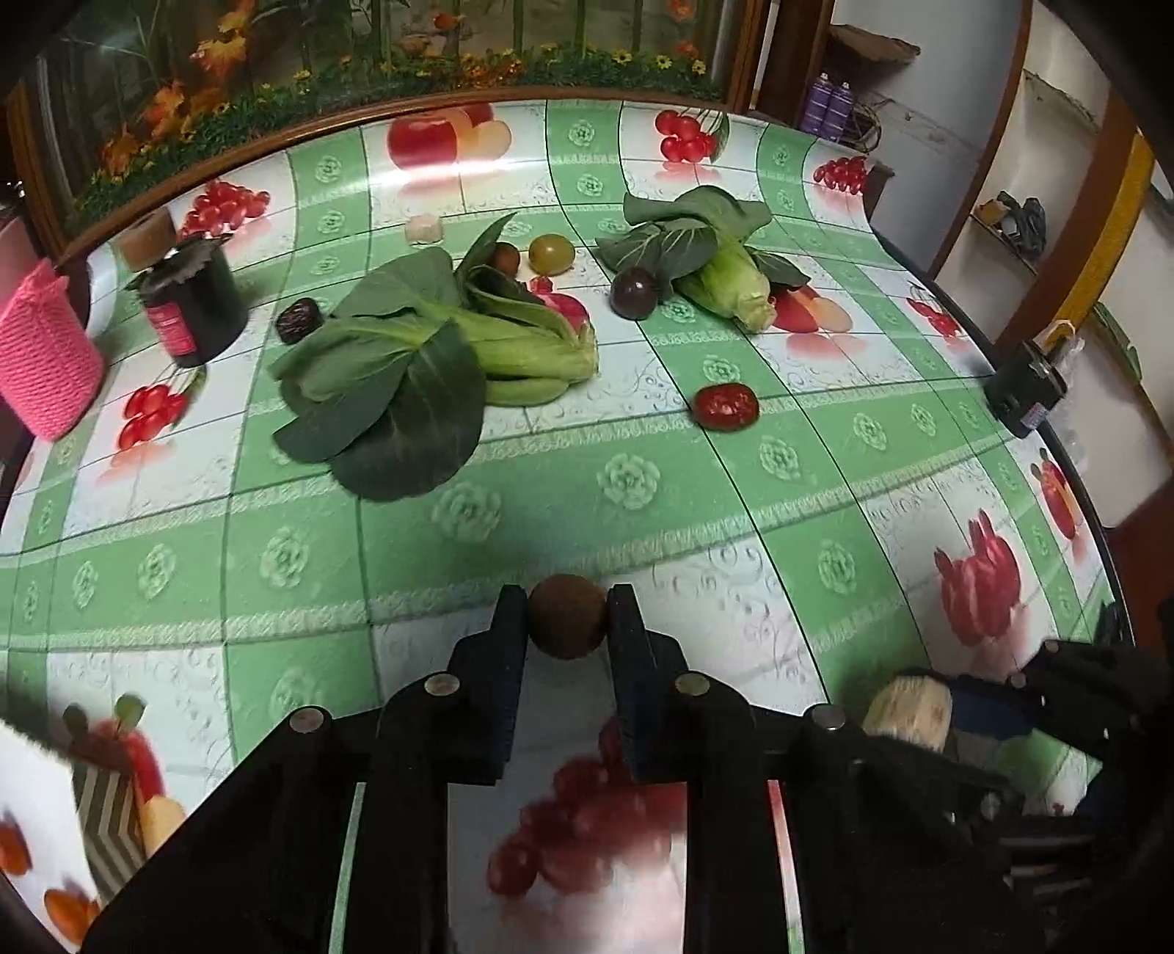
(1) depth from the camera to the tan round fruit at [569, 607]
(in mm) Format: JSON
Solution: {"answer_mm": 110}
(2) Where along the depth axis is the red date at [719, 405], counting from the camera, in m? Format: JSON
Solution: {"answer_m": 0.167}
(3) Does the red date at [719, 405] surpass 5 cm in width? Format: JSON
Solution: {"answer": false}
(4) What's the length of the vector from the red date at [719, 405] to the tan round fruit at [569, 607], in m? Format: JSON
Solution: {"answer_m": 0.102}
